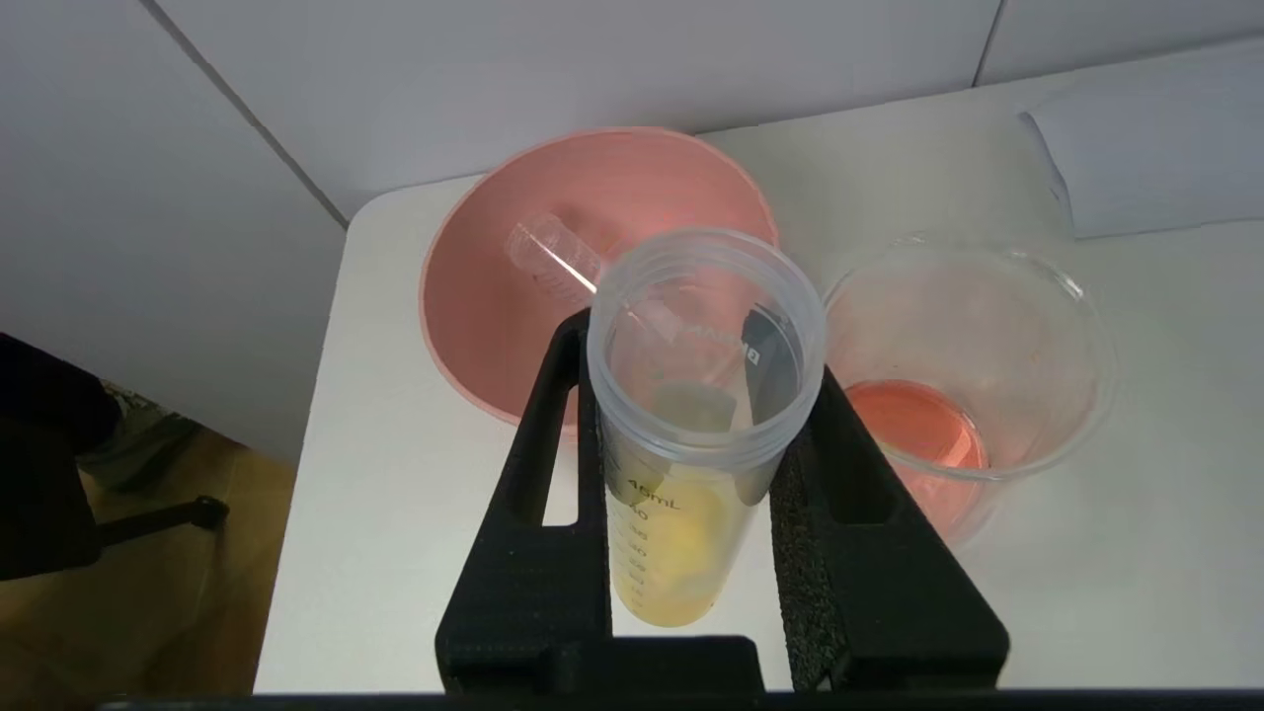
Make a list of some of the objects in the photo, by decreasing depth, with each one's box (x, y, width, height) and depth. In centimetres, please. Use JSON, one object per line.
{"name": "pink bowl", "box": [419, 127, 359, 297], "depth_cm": 30.3}
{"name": "clear plastic cup", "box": [506, 212, 97, 97], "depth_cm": 30.1}
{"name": "clear plastic cup", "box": [827, 235, 288, 308], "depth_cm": 24.2}

